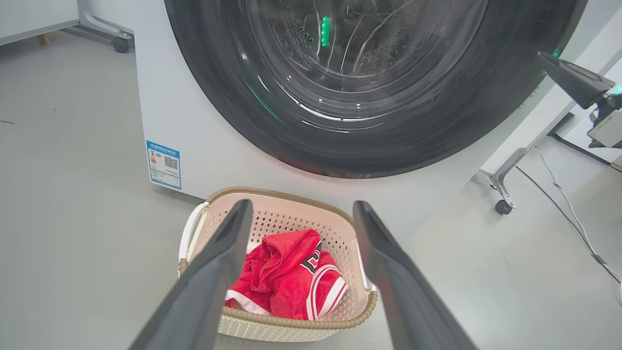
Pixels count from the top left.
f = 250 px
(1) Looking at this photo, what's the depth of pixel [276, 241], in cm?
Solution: It's 42.0 cm away.
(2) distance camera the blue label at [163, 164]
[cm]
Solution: The camera is 49.4 cm from the blue label at [163, 164].
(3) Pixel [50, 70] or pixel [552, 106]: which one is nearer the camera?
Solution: Pixel [50, 70], I think.
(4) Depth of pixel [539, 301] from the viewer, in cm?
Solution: Roughly 70.0 cm.
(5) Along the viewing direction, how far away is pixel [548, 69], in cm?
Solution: 26.5 cm or so.
